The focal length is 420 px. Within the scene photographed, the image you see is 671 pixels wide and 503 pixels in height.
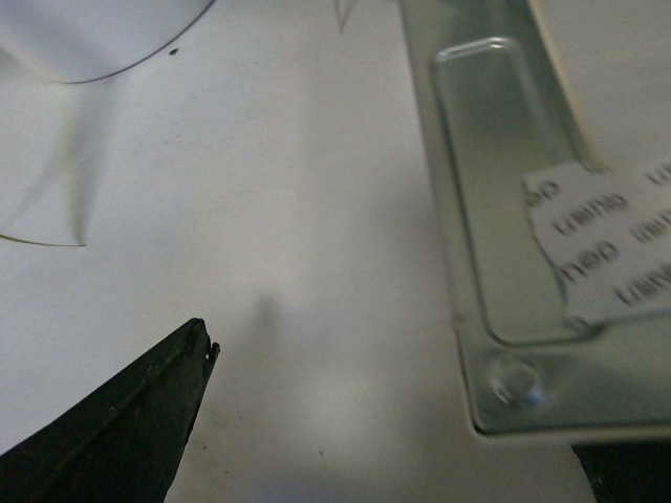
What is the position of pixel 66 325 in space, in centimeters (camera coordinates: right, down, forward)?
(-9.7, 2.4, 15.0)

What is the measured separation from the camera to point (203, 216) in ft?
0.51

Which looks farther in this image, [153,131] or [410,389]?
[153,131]

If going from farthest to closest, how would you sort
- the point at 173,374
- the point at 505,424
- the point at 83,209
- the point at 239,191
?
the point at 83,209, the point at 239,191, the point at 173,374, the point at 505,424

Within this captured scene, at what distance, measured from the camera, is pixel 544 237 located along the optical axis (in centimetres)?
7.0

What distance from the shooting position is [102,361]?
0.451 ft

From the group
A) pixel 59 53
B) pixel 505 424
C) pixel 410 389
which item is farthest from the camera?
pixel 59 53

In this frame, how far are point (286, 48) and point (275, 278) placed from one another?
0.12m

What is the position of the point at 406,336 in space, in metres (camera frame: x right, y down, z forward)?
(0.019, 0.021, 0.113)

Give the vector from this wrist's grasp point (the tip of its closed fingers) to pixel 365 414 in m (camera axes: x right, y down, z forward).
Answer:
(-0.001, 0.019, 0.005)

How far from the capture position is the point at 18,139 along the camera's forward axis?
22.0 cm

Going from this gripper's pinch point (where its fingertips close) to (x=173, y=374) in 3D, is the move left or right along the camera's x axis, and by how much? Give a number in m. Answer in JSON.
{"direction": "left", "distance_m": 0.041}

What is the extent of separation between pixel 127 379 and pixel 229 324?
0.178 ft

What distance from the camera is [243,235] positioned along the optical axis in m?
0.14

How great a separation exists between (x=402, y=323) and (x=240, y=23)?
181 mm

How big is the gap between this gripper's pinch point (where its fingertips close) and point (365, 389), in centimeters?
1.6

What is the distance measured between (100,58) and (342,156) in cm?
14.9

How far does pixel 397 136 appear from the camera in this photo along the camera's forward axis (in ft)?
0.48

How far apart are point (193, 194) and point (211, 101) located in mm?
52

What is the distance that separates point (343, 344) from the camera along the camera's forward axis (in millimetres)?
117

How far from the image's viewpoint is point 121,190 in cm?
17.6

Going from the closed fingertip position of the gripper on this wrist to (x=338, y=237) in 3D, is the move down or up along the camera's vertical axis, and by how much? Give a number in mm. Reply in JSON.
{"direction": "up", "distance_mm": 28}

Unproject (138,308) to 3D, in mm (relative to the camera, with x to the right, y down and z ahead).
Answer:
(-67, 17, 143)

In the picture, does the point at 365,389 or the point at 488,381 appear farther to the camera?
the point at 365,389

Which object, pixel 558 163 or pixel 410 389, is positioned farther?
pixel 410 389

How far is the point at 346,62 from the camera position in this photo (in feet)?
0.57
